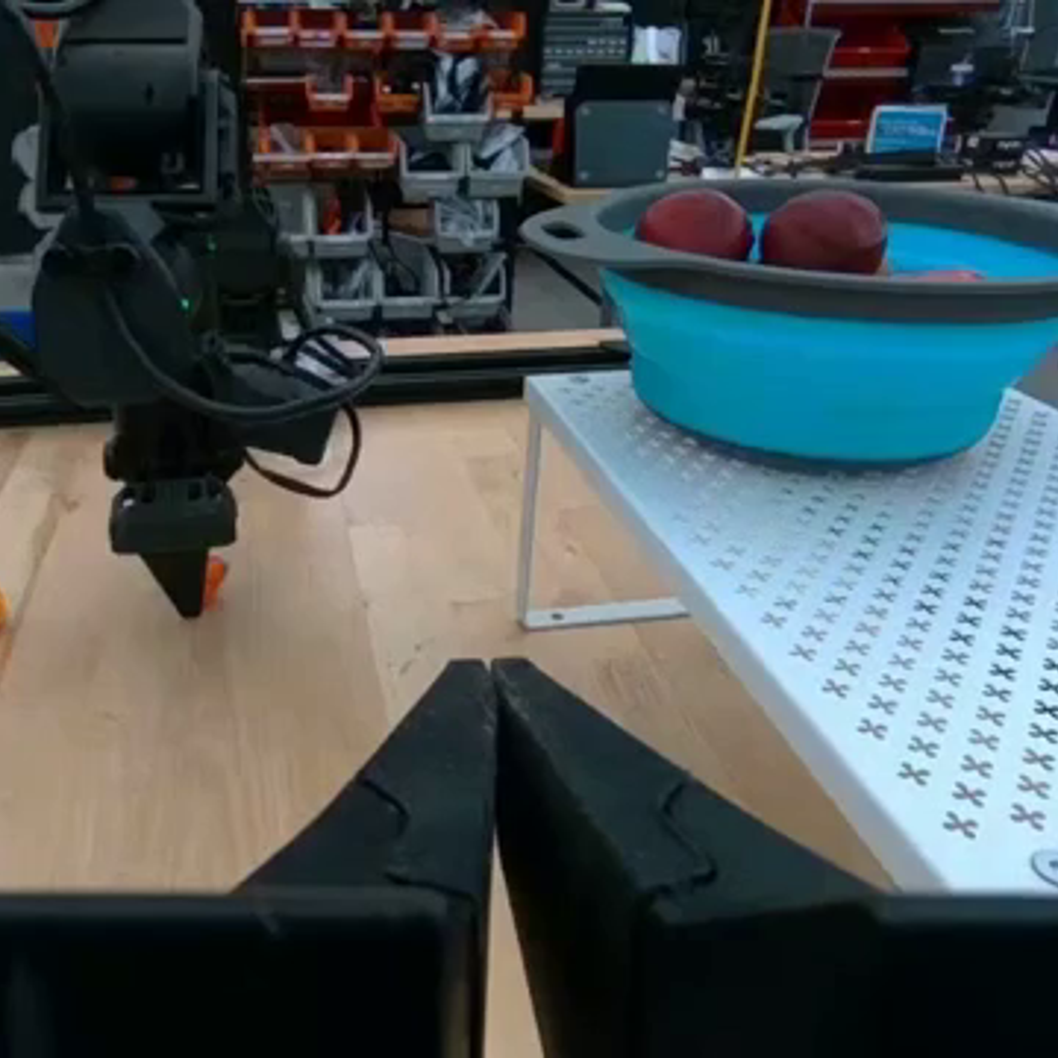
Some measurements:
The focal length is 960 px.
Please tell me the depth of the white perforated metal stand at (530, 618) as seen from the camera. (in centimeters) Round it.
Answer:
~52 centimeters.
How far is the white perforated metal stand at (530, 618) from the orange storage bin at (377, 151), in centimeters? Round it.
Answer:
~206 centimeters.
